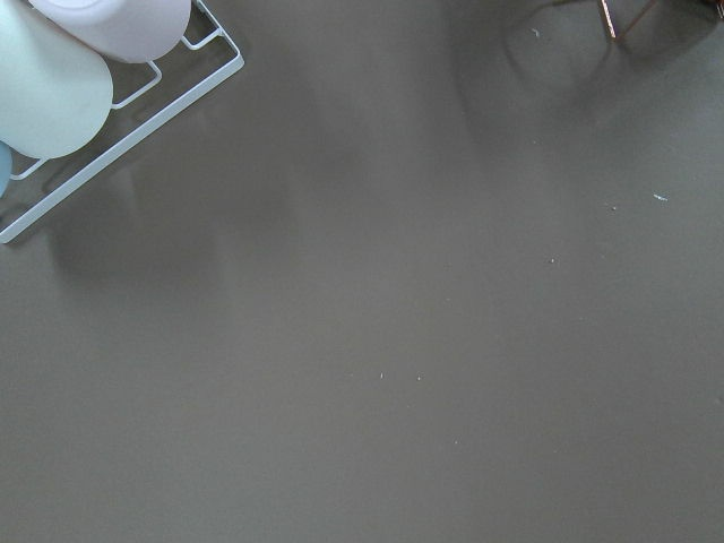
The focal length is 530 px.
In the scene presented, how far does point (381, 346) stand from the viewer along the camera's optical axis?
0.381 metres

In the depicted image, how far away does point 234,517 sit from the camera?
0.368m

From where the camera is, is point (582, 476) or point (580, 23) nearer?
point (582, 476)

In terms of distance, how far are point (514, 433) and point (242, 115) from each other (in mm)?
308

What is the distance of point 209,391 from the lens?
1.238 feet

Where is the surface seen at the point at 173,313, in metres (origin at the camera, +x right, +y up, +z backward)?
(-0.138, -0.029, -0.384)

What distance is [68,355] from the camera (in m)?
0.380

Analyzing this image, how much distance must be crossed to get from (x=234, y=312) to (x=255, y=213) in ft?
0.247

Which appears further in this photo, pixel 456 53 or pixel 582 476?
pixel 456 53

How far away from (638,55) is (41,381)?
0.509 m

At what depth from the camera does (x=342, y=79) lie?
403 mm

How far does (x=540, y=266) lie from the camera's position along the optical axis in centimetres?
38.7

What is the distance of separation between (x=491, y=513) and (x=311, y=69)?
0.351m

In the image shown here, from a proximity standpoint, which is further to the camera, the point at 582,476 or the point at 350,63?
the point at 350,63

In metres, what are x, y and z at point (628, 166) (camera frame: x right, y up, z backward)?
(0.200, 0.081, -0.395)

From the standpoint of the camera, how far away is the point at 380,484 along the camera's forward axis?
0.370 metres

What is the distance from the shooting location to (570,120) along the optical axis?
0.399m

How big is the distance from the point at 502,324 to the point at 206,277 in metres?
0.219

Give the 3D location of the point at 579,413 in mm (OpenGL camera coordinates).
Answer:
(155, -99, -376)

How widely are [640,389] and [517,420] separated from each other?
9.2 cm

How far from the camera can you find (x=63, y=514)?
36.8 centimetres
